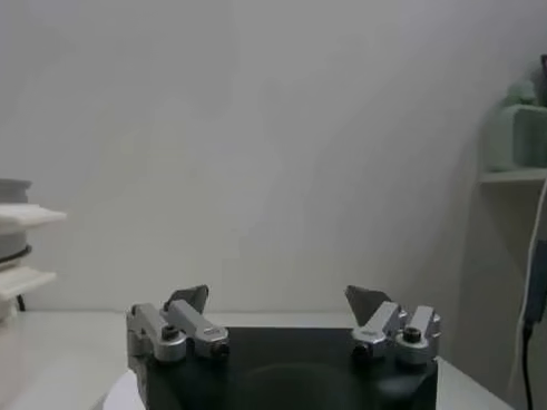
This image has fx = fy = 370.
What's the camera depth reading for the point at <192, 138>?
649 mm
Range to the point at <433, 124>?
729 mm
Judging from the image, how far is the point at <237, 130> from the point at <226, 149>?
40 mm
What distance is the point at <316, 98> from the camera at?
683 mm
